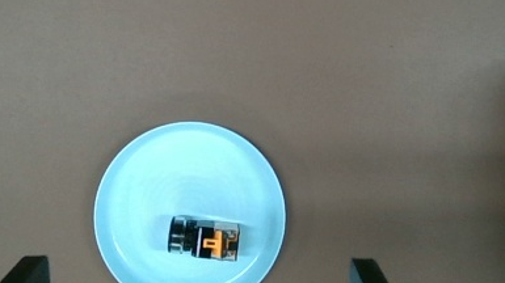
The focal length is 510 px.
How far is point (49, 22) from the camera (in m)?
0.51
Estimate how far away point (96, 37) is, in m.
0.51
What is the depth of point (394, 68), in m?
0.51
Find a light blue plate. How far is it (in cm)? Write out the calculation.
Position in the image: (184, 168)
Edge pixels: (95, 217), (285, 217)
Size in pixels = 285 - 95 = 190 px
Actual size: about 18.6 cm
Distance from the camera = focal length * actual size / size in pixels = 510 * 18.6 / 190 = 49.9 cm
